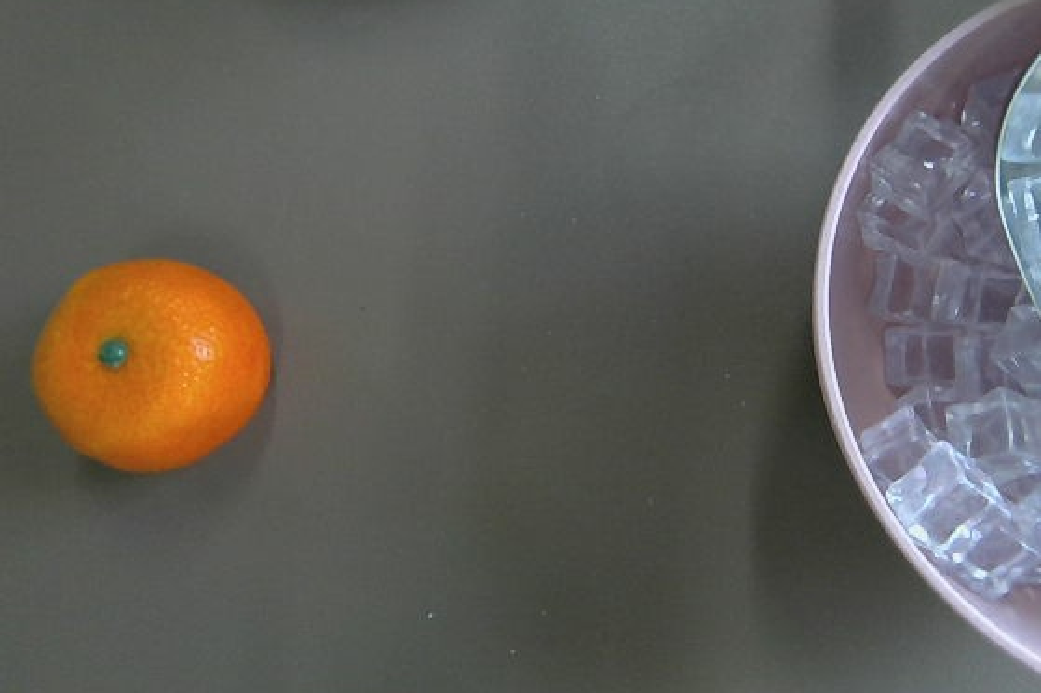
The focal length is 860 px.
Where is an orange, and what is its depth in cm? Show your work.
Location: (151, 356)
Endpoints: (104, 460), (200, 268)
Apparent span = sqrt((200 - 104)**2 + (460 - 268)**2) = 215 px
Physical span ~ 7.0 cm
Depth = focal length * physical span / apparent span = 860 * 7.0 / 215 = 28.0 cm
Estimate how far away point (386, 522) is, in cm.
31.7
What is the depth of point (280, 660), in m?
0.309
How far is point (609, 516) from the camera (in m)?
0.314
